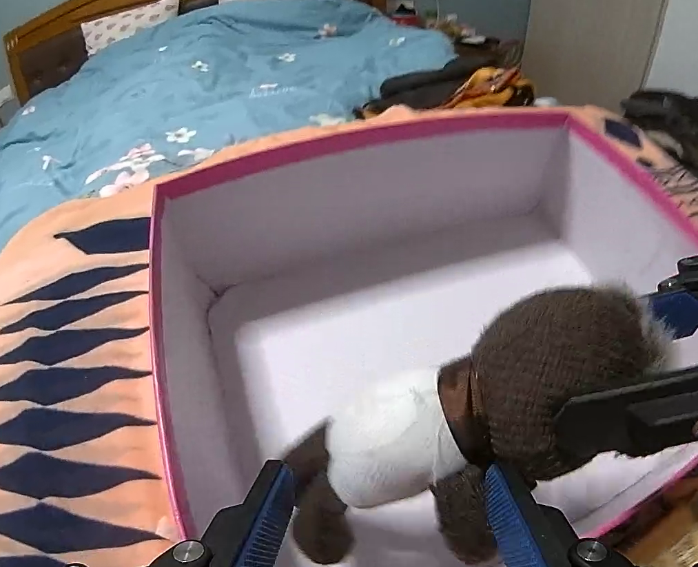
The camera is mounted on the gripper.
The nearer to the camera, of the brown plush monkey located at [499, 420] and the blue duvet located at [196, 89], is the brown plush monkey.
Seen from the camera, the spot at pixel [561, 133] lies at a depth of 28.2 cm.
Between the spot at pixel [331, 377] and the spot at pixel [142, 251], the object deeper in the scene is the spot at pixel [142, 251].
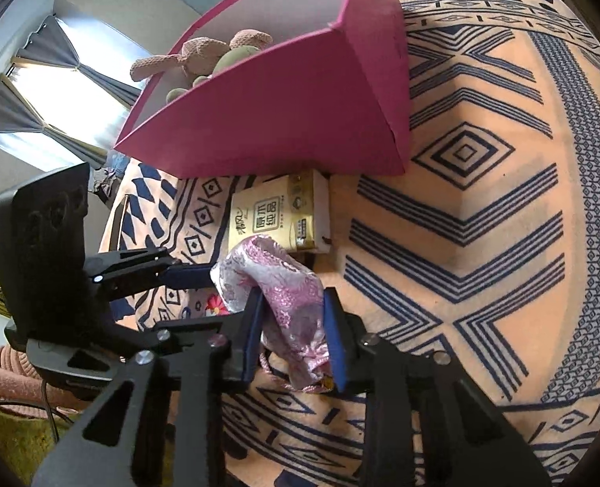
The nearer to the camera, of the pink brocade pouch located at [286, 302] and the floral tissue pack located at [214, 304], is the pink brocade pouch.
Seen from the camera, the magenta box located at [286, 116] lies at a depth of 11.0 cm.
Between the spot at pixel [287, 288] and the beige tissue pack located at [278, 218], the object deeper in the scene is the beige tissue pack located at [278, 218].
